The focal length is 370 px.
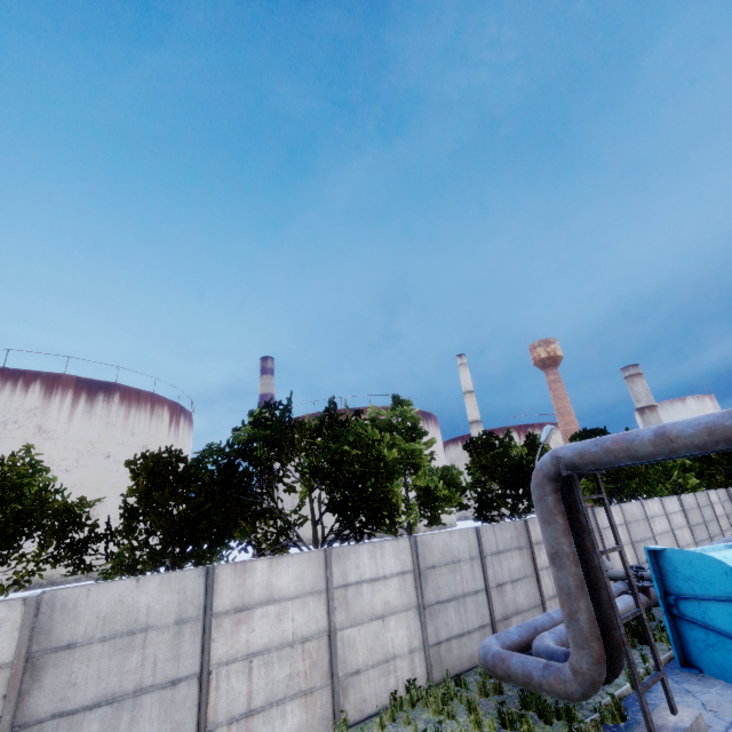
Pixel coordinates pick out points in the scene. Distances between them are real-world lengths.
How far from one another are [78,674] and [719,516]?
38128mm

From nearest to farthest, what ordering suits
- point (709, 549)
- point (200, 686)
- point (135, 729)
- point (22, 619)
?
point (22, 619) → point (135, 729) → point (200, 686) → point (709, 549)

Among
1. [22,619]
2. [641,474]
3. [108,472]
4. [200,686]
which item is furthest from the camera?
[108,472]

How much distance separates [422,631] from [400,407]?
11.0m

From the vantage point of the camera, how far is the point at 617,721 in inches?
295

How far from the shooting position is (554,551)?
24.5 feet

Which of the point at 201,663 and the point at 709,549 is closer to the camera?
the point at 201,663

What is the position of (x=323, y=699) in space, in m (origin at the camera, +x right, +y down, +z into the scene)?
(-0.97, 7.52, 8.26)

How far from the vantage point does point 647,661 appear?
9.91m

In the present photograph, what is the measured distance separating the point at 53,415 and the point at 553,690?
7172 cm

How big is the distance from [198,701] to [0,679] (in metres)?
3.22

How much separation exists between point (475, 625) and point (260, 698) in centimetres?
675

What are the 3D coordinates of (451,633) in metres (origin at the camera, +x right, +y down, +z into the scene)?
(2.49, 7.80, 10.70)

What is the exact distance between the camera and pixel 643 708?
240 inches

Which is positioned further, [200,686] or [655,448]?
[200,686]

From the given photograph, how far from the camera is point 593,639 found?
6797 mm

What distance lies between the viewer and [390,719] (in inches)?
331

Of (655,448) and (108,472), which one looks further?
(108,472)

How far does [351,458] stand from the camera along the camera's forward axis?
41.7ft

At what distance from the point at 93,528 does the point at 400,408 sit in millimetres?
13909

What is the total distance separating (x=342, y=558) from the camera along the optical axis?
9727 mm

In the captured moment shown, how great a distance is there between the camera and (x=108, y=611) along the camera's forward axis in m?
6.81

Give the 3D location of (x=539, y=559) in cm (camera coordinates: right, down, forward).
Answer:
(668, 747, 1411)
